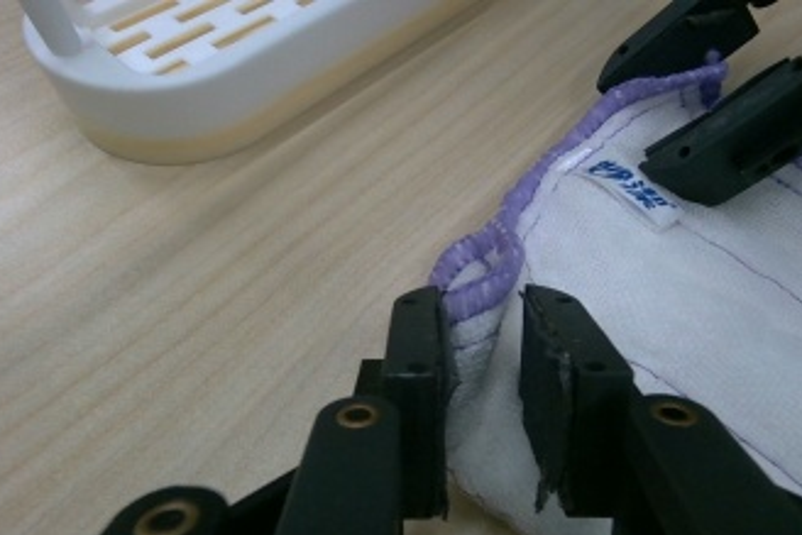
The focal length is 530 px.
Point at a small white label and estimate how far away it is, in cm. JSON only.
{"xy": [622, 181], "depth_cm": 12.6}
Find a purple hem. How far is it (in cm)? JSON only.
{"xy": [478, 296], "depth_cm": 10.2}
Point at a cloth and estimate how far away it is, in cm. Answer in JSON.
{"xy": [768, 299], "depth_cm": 11.2}
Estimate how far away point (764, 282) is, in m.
0.12
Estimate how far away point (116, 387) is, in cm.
11.2
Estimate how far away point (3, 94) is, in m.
0.15
